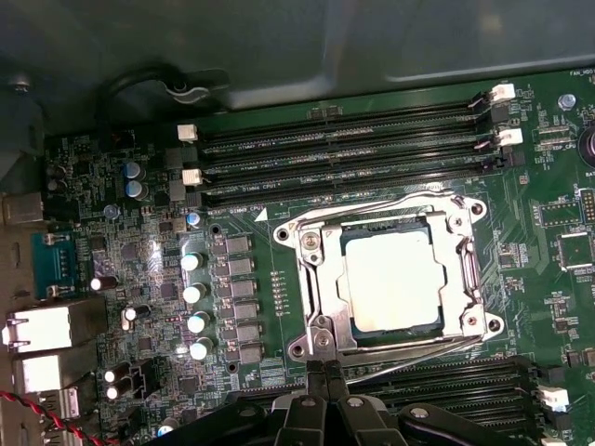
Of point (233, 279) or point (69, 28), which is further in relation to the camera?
point (233, 279)

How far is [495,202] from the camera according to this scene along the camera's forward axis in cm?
17.7

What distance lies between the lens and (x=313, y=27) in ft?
0.415

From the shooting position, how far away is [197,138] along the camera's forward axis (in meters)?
0.166

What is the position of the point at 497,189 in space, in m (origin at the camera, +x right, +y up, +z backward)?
(0.097, 0.019, -0.177)

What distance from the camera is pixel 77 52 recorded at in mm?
122

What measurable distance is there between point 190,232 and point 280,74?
8.4 cm

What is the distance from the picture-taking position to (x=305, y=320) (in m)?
0.172

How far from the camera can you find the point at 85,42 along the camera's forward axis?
0.117 meters

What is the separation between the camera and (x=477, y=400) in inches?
6.65

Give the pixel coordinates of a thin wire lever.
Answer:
(395, 203)

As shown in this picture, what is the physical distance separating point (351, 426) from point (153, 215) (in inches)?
5.19

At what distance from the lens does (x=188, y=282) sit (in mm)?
176

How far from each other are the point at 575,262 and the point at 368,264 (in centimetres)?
10.1

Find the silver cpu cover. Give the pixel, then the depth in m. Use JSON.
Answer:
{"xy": [316, 280], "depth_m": 0.171}

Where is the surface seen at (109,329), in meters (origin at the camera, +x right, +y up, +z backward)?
(-0.090, -0.049, -0.177)

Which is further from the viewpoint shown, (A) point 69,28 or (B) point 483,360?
(B) point 483,360

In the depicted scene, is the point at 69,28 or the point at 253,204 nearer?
the point at 69,28

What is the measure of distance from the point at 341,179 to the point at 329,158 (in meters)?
0.012
